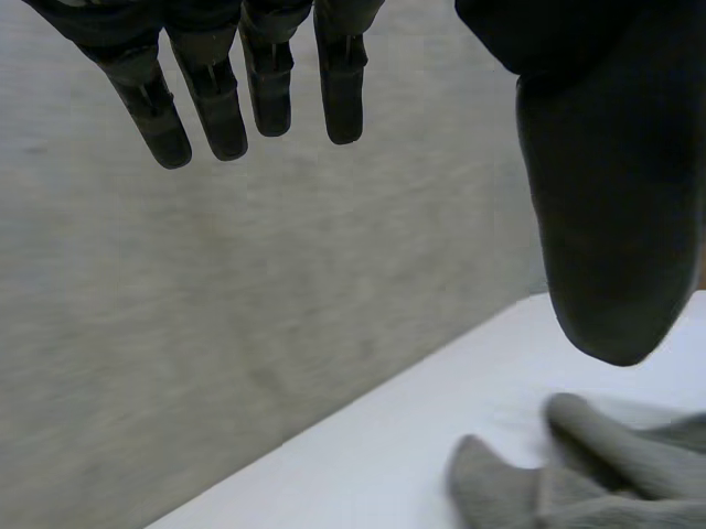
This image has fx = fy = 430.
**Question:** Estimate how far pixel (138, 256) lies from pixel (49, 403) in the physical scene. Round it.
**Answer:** approx. 8 inches

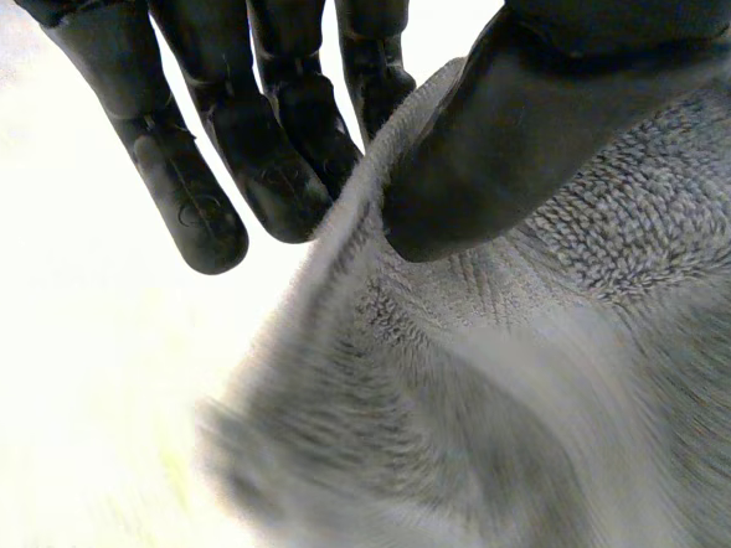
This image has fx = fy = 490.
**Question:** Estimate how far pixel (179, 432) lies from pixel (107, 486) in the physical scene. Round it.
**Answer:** approx. 3 inches

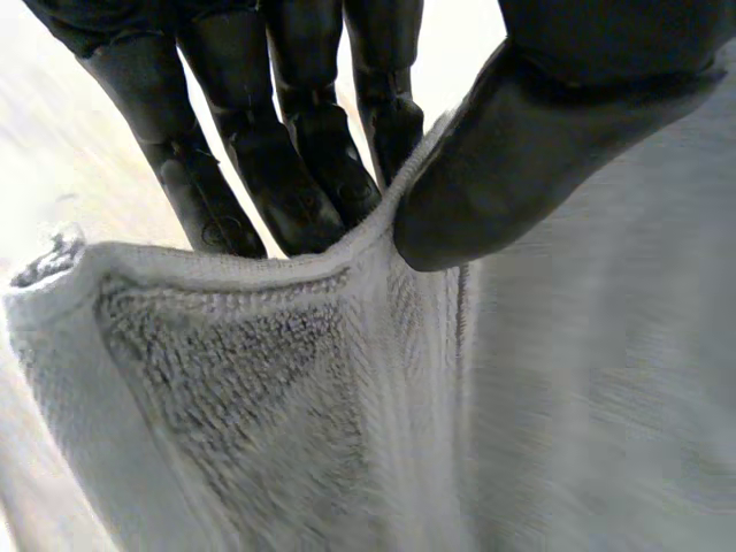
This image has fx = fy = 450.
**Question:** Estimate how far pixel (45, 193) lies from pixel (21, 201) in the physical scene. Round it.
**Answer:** approx. 1 inch

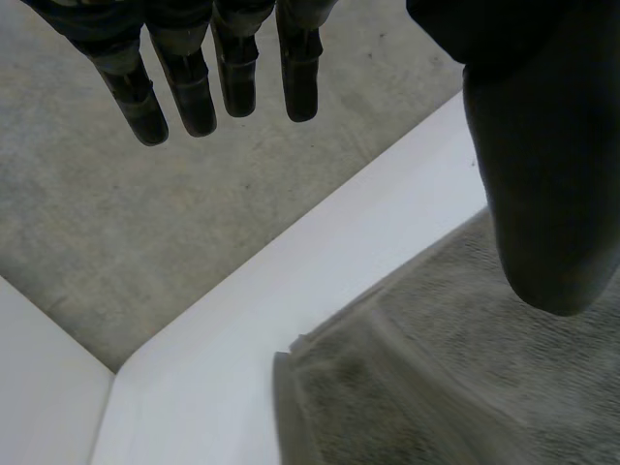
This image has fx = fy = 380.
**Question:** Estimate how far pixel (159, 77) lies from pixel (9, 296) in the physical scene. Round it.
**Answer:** approx. 15 inches

